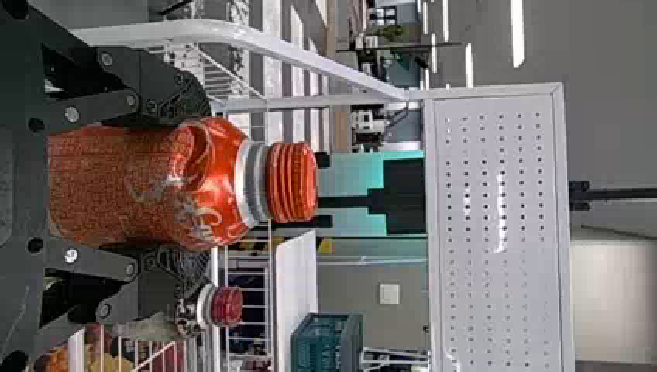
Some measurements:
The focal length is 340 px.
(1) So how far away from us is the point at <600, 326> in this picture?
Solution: Close to 73.5 in.
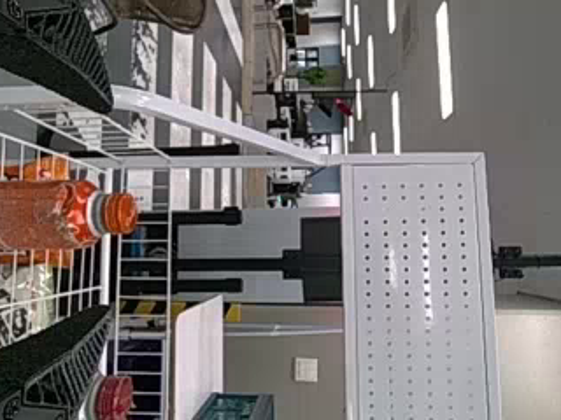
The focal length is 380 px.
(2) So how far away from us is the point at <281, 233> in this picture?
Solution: Close to 88.0 in.
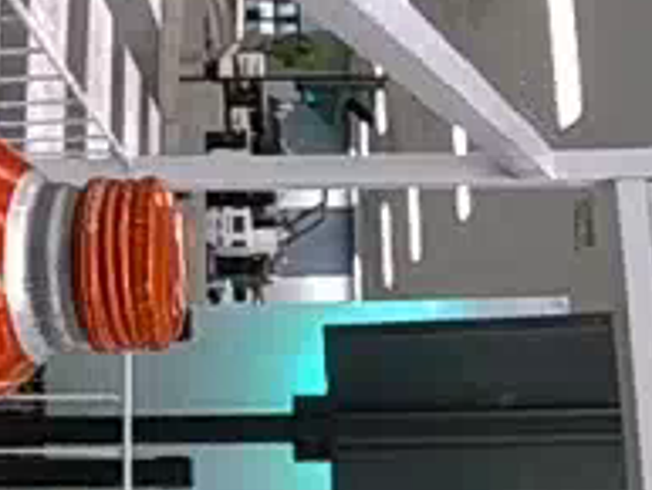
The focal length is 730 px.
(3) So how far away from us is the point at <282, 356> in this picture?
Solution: Close to 80.5 in.
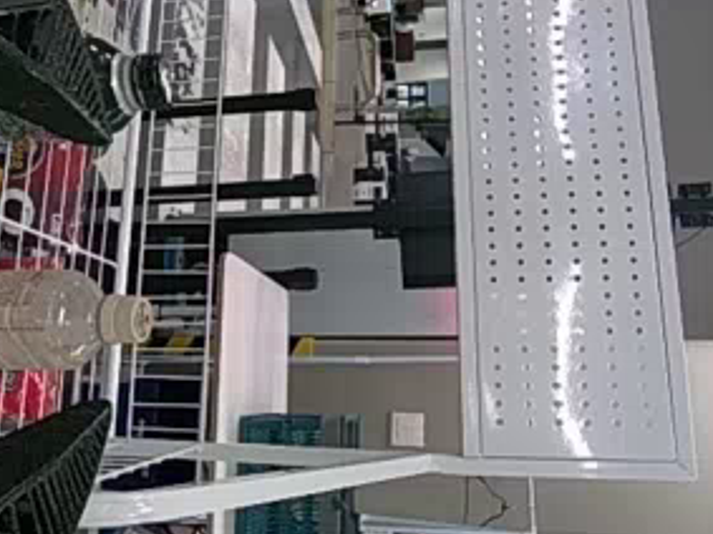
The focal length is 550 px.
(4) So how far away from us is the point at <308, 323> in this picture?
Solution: Close to 87.9 in.
